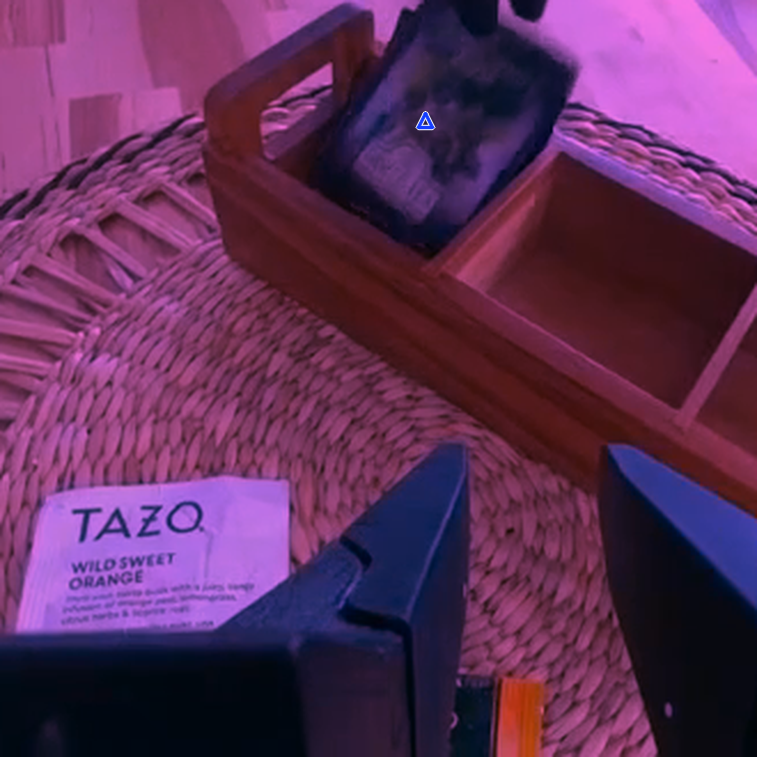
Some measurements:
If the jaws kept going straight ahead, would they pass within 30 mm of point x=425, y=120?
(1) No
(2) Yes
(1) No
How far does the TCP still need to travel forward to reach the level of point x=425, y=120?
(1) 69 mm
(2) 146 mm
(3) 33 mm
(2) 146 mm
